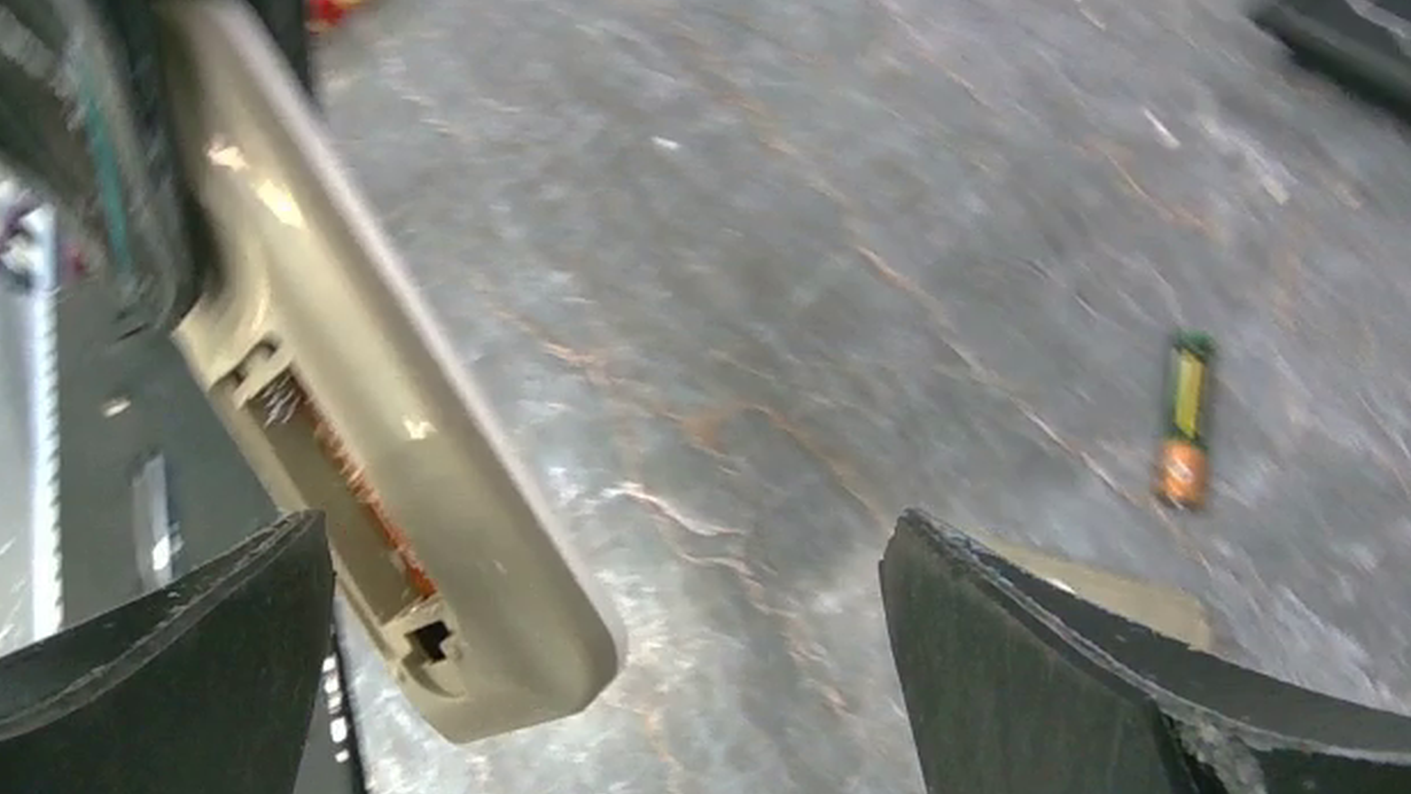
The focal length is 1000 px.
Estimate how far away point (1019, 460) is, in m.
0.257
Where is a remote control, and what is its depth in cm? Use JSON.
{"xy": [407, 506], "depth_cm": 15.6}
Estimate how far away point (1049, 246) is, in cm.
27.4
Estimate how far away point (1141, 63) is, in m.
0.282
